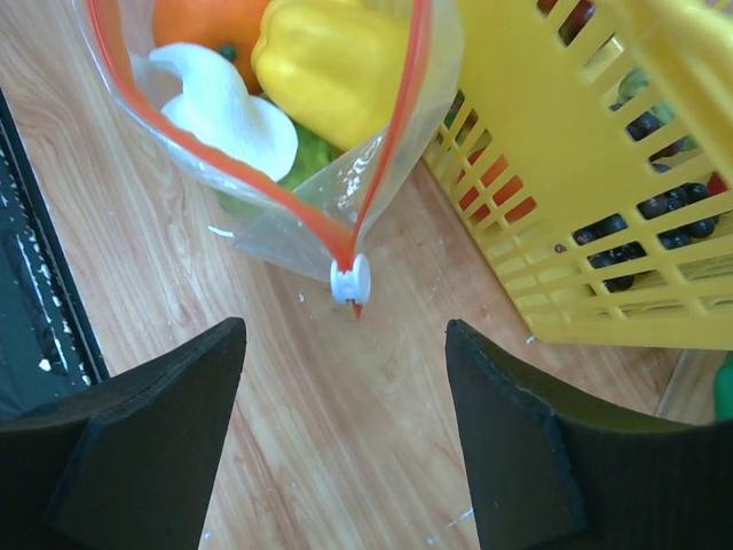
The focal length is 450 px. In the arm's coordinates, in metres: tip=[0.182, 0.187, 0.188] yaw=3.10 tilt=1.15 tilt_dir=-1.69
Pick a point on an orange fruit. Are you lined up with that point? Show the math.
Orange fruit: at (222, 25)
Going straight down, the gripper lands at: (310, 365)
Error right in the picture ≈ -0.058 m
Error up in the picture ≈ 0.160 m
Picture right, in the arm's axes = (cos(yaw), sin(yaw)) = (cos(3.10), sin(3.10)) = (-0.999, 0.042)
Picture up, in the arm's axes = (-sin(yaw), cos(yaw)) = (-0.042, -0.999)
Move = error right · picture right + error up · picture up = -0.058 · (-0.999, 0.042) + 0.160 · (-0.042, -0.999) = (0.051, -0.162) m
Goal = tip + move = (0.182, 0.187) + (0.051, -0.162) = (0.233, 0.025) m
Length of the move = √(0.051² + (-0.162)²) = 0.170 m
Lined up (within 0.02 m)? 0.170 ≥ 0.02, so no
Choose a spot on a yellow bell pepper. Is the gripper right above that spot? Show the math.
Yellow bell pepper: at (326, 56)
Going straight down, the gripper lands at: (310, 365)
Error right in the picture ≈ -0.006 m, after correcting for the viewing angle (in raw pixels, the point is right of the landing spot)
Error up in the picture ≈ 0.133 m
Picture right, in the arm's axes = (cos(yaw), sin(yaw)) = (cos(3.10), sin(3.10)) = (-0.999, 0.042)
Picture up, in the arm's axes = (-sin(yaw), cos(yaw)) = (-0.042, -0.999)
Move = error right · picture right + error up · picture up = -0.006 · (-0.999, 0.042) + 0.133 · (-0.042, -0.999) = (0.000, -0.133) m
Goal = tip + move = (0.182, 0.187) + (0.000, -0.133) = (0.182, 0.054) m
Length of the move = √(0.000² + (-0.133)²) = 0.133 m
Lined up (within 0.02 m)? 0.133 ≥ 0.02, so no
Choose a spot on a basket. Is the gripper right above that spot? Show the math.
Basket: at (538, 165)
Going straight down, the gripper lands at: (310, 365)
Error right in the picture ≈ 0.107 m
Error up in the picture ≈ 0.095 m
Picture right, in the arm's axes = (cos(yaw), sin(yaw)) = (cos(3.10), sin(3.10)) = (-0.999, 0.042)
Picture up, in the arm's axes = (-sin(yaw), cos(yaw)) = (-0.042, -0.999)
Move = error right · picture right + error up · picture up = 0.107 · (-0.999, 0.042) + 0.095 · (-0.042, -0.999) = (-0.111, -0.090) m
Goal = tip + move = (0.182, 0.187) + (-0.111, -0.090) = (0.071, 0.097) m
Length of the move = √((-0.111)² + (-0.090)²) = 0.143 m
Lined up (within 0.02 m)? 0.143 ≥ 0.02, so no
